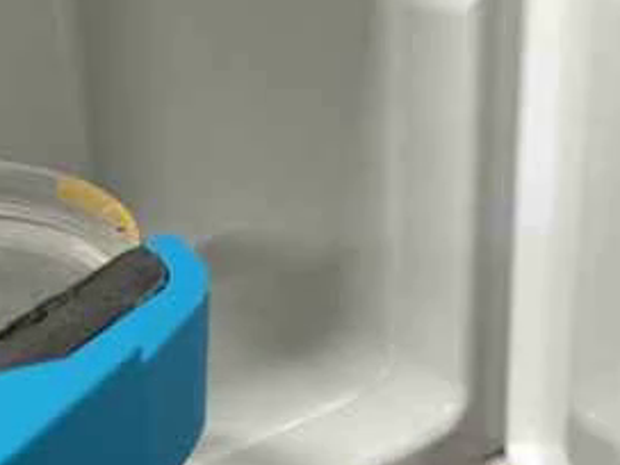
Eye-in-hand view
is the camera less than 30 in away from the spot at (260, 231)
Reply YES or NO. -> YES
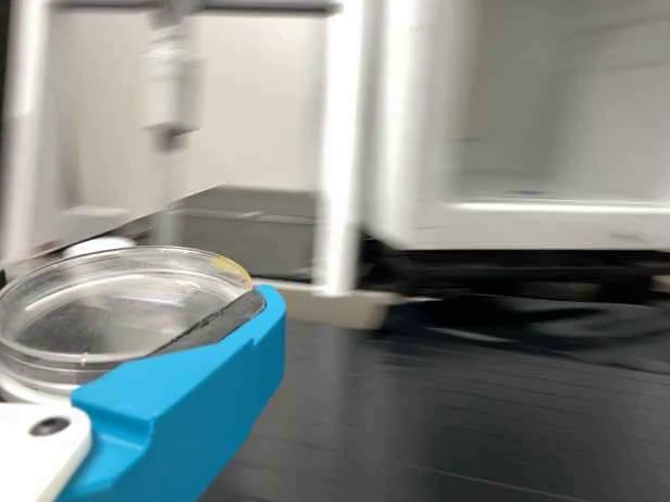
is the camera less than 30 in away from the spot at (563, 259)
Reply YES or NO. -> YES
